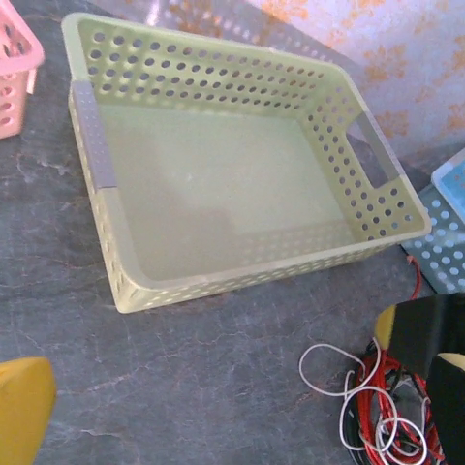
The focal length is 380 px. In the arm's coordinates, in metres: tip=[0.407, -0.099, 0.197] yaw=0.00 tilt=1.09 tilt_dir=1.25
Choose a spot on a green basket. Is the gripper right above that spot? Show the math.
Green basket: at (219, 174)
Going straight down, the gripper lands at: (90, 427)
Error right in the picture ≈ 0.078 m
Error up in the picture ≈ 0.219 m
Picture right, in the arm's axes = (cos(yaw), sin(yaw)) = (cos(0.00), sin(0.00)) = (1.000, 0.000)
Picture up, in the arm's axes = (-sin(yaw), cos(yaw)) = (0.000, 1.000)
Move = error right × picture right + error up × picture up = 0.078 × (1.000, 0.000) + 0.219 × (0.000, 1.000) = (0.078, 0.219) m
Goal = tip + move = (0.407, -0.099) + (0.078, 0.219) = (0.485, 0.120) m
Length of the move = √(0.078² + 0.219²) = 0.232 m
Lined up (within 0.02 m)? 0.232 ≥ 0.02, so no
